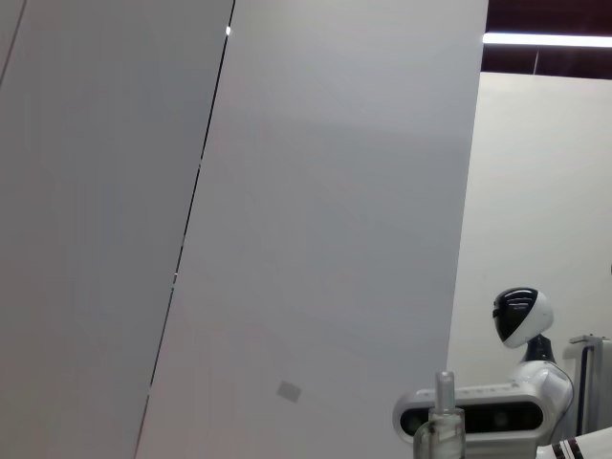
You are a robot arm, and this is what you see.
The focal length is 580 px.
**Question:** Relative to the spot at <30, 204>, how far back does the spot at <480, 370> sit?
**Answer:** 200.2 centimeters

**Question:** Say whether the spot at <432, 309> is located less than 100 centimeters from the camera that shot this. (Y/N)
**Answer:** Y

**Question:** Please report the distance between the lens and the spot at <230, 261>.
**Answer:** 84.9 centimeters

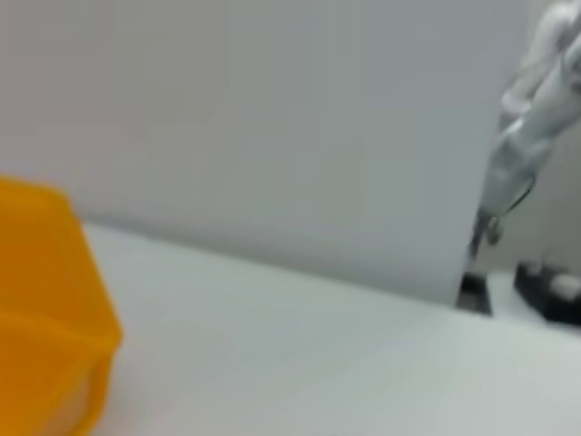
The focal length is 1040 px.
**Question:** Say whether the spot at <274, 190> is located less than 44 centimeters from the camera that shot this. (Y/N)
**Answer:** N

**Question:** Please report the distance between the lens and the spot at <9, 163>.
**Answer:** 76.5 centimeters

